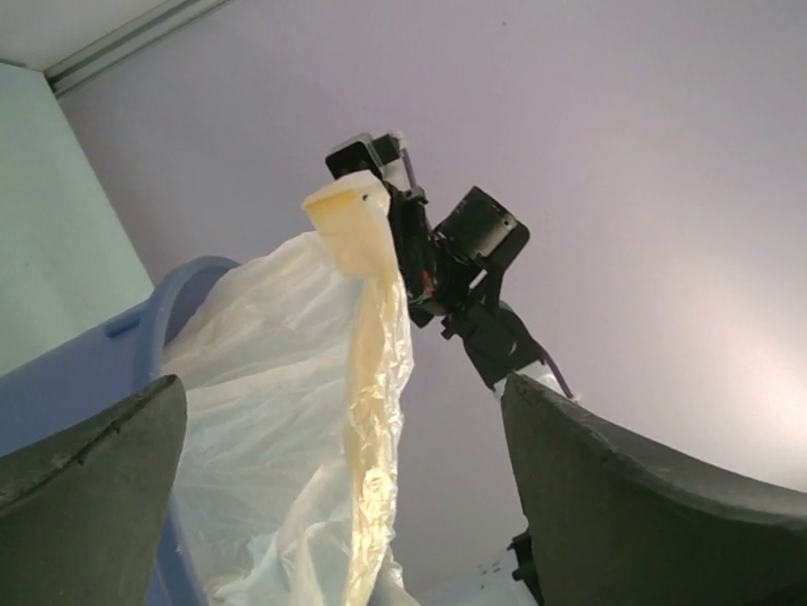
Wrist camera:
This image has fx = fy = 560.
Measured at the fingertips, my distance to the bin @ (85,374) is 145 mm.
